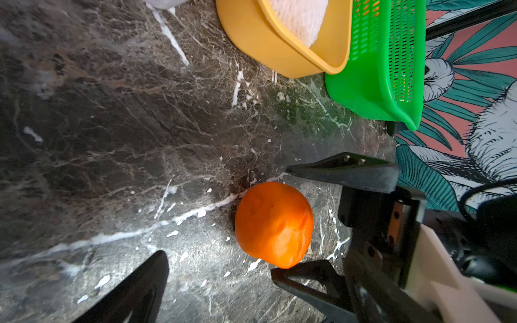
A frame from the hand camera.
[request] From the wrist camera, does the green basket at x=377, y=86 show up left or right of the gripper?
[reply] Right.
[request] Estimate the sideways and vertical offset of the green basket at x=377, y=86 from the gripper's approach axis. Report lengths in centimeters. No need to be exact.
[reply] Right by 16 cm and up by 6 cm.
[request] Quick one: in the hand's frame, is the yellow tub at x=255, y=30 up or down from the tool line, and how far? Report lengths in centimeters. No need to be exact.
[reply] Up by 11 cm.
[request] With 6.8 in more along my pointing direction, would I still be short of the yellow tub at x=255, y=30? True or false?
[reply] False.
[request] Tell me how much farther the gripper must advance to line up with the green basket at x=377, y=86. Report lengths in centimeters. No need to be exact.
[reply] 19 cm.
